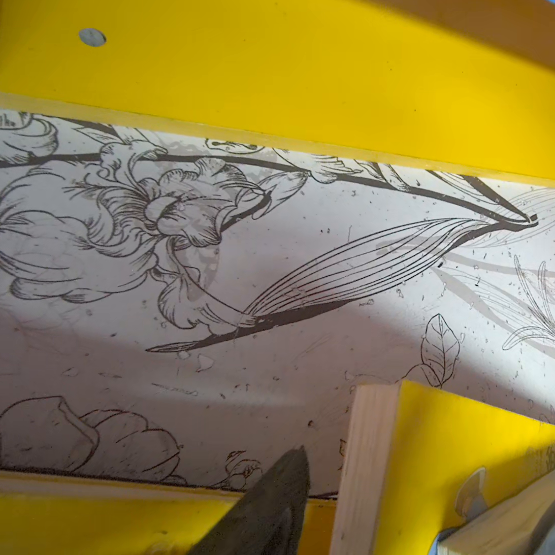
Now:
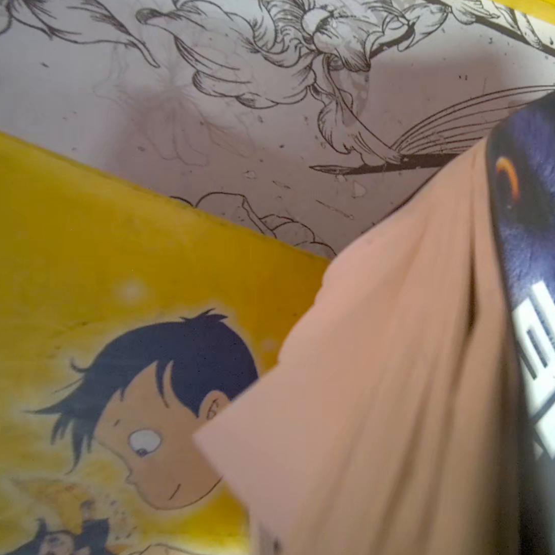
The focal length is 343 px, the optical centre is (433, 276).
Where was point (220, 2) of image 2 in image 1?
[51, 209]
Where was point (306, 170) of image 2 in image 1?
[141, 354]
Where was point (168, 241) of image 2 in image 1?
out of view
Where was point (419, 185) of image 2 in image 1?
[276, 343]
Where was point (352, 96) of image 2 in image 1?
[200, 270]
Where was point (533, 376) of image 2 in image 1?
out of view
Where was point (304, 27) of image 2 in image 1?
[147, 215]
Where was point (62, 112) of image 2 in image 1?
out of view
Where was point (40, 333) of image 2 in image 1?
out of view
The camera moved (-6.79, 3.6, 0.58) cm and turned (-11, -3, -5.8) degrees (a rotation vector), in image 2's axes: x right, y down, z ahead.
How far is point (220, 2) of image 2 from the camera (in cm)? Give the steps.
Match in image 1: (51, 209)
Lens distortion: small, but non-square pixels can throw off triangulation
Estimated depth ~ 14.9 cm
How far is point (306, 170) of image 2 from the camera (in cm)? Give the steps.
Match in image 1: (141, 354)
Lens distortion: small, but non-square pixels can throw off triangulation
Estimated depth ~ 16.2 cm
